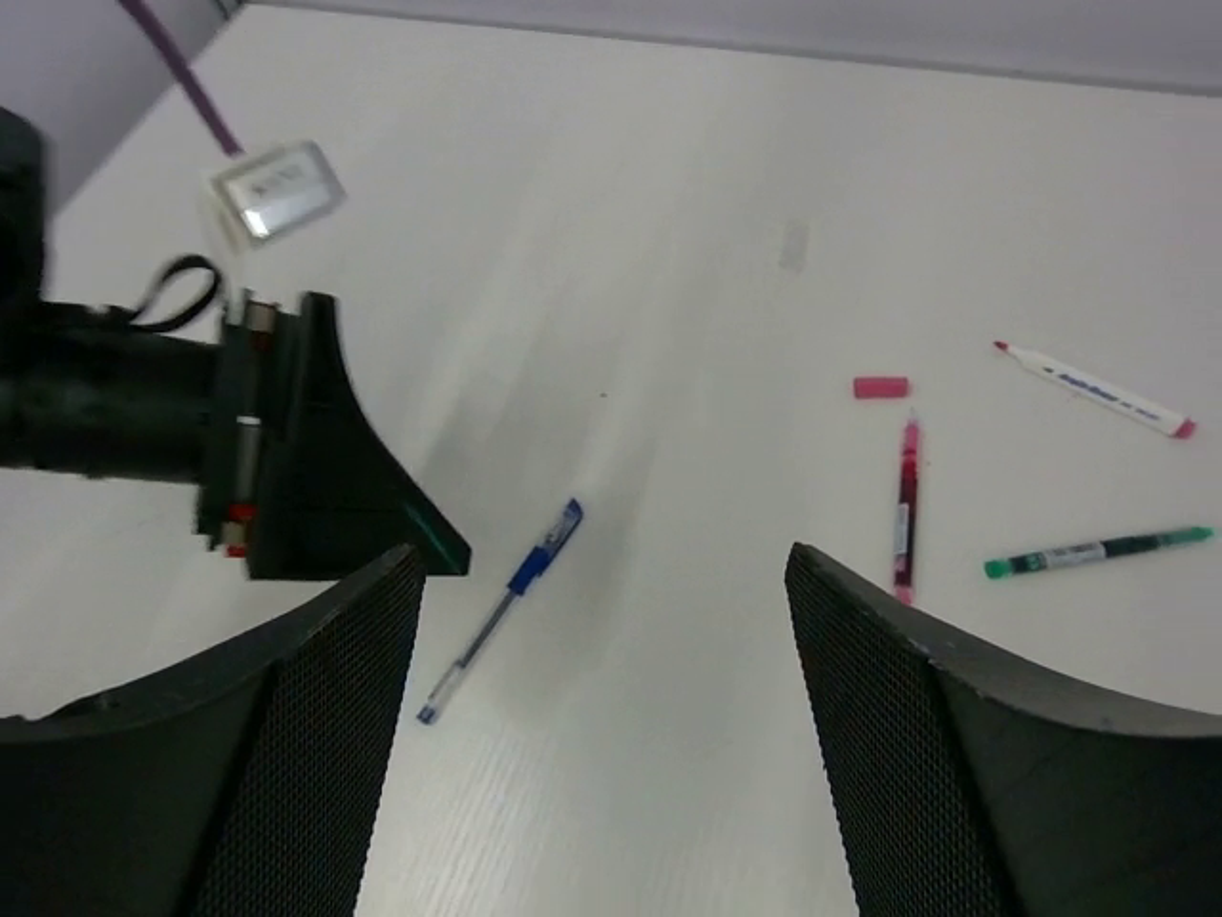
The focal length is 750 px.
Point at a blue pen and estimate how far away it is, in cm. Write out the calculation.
Position in the image: (558, 535)
Edges: (420, 721), (578, 505)
Apparent span = √((578 − 420)² + (721 − 505)²) = 268 px
Real span ≈ 14.6 cm
Depth = focal length × real span ÷ apparent span = 750 × 14.6 ÷ 268 = 40.9 cm
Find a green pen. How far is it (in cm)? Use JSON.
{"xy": [1110, 549], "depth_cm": 39.0}
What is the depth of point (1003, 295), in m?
0.48
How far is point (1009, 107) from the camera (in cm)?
55.8
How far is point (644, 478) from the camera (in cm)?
44.8
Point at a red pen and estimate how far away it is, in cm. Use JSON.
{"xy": [909, 457], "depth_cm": 43.2}
